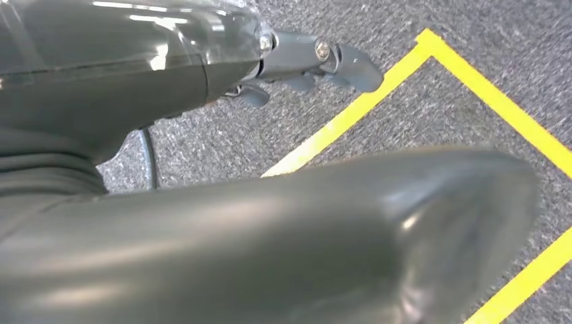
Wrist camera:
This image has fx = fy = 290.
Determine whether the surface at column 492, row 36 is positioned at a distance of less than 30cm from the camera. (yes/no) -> no
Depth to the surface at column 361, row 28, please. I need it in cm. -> 78cm
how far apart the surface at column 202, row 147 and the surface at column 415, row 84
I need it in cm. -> 57cm
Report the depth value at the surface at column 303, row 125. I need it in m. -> 0.74m
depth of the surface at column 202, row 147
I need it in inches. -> 29in
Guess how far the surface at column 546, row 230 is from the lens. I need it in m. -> 0.67m
